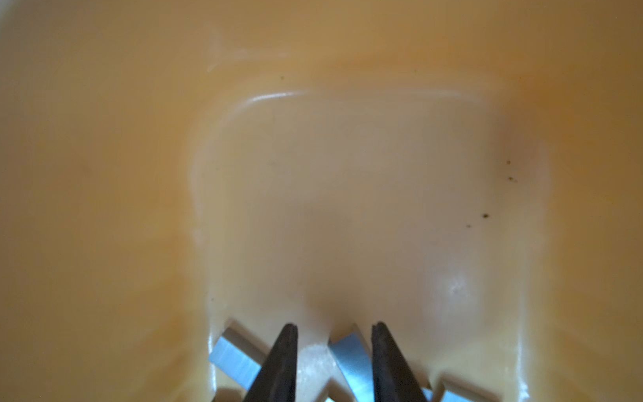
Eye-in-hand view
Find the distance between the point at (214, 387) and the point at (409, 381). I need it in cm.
approximately 9.7 centimetres
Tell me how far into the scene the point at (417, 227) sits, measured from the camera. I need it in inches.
approximately 4.2 inches
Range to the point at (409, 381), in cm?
approximately 6.9 centimetres
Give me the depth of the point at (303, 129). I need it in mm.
approximately 108 millimetres
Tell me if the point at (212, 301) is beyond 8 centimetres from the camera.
yes
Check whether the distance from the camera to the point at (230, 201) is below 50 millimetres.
no
